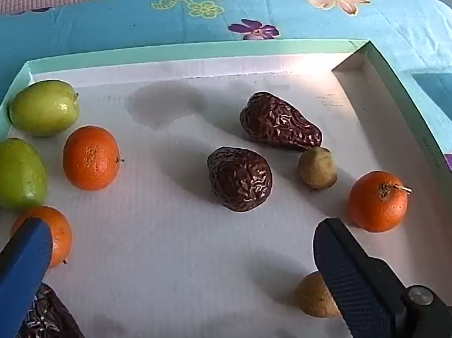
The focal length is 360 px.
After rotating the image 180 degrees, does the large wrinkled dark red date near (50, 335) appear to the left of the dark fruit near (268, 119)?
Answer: no
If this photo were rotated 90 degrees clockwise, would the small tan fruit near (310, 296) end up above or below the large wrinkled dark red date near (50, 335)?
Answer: below
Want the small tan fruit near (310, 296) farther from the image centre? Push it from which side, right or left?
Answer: left
